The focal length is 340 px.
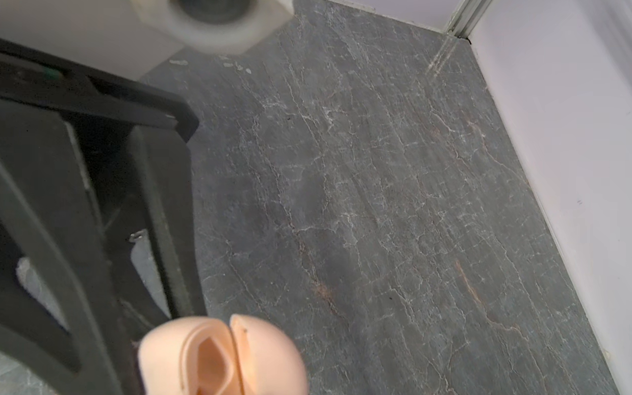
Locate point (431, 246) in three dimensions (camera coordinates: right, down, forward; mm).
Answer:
(137, 53, 383)

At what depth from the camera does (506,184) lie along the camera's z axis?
0.47 m

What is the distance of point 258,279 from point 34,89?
227 millimetres

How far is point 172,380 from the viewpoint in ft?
0.30

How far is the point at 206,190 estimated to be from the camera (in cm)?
34.5

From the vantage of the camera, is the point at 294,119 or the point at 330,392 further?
the point at 294,119

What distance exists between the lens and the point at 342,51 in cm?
50.5

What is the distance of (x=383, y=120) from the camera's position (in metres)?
0.46

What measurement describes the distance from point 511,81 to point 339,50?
31.2 centimetres

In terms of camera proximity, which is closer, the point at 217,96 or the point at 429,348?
the point at 429,348

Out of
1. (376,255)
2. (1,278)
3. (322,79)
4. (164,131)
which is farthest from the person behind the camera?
(322,79)

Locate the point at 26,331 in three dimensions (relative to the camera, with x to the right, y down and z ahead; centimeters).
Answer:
(-7.7, 3.5, 10.8)

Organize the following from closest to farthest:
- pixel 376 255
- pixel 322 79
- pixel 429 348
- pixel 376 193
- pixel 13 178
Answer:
pixel 13 178, pixel 429 348, pixel 376 255, pixel 376 193, pixel 322 79

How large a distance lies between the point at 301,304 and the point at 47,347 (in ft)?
0.73

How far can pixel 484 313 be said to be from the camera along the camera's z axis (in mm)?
356

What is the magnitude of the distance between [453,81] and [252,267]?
0.44 metres

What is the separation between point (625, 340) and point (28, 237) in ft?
1.85

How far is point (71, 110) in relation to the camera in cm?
11.4

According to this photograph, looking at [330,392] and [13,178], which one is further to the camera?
[330,392]

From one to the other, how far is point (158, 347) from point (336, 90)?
1.340 ft

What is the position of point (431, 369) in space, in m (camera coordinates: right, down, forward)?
(0.114, 0.158, 0.310)

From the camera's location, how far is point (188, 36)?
3.76 inches

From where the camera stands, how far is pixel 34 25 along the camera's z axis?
4.23 inches
